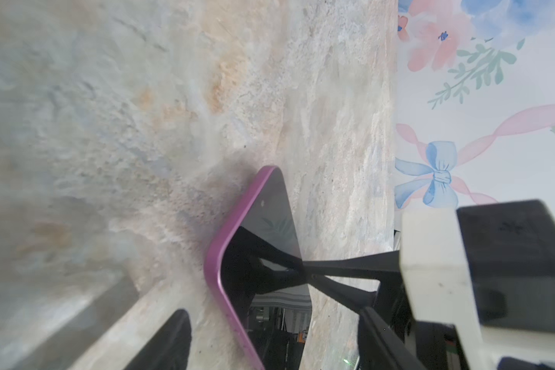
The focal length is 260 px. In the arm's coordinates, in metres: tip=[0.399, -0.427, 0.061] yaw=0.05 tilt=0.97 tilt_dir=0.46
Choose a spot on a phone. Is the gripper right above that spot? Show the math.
Phone: at (254, 266)
Spot straight below the gripper: (226, 299)
Gap right in the image ≈ 0.021 m
Gap up in the image ≈ 0.004 m
Image right, in the arm's axes = (cos(yaw), sin(yaw)) = (cos(0.05), sin(0.05)) = (0.999, 0.050)
Image up, in the arm's axes = (-sin(yaw), cos(yaw)) = (-0.050, 0.999)
Move = gap right · image right + gap up · image up = 0.021 · (0.999, 0.050) + 0.004 · (-0.050, 0.999) = (0.021, 0.005) m
Target = tip + move = (0.399, -0.427) + (0.021, 0.005) = (0.420, -0.422) m
Distance to move = √(0.021² + 0.005²) = 0.022 m
Lined up (within 0.02 m)? 0.022 ≥ 0.02, so no
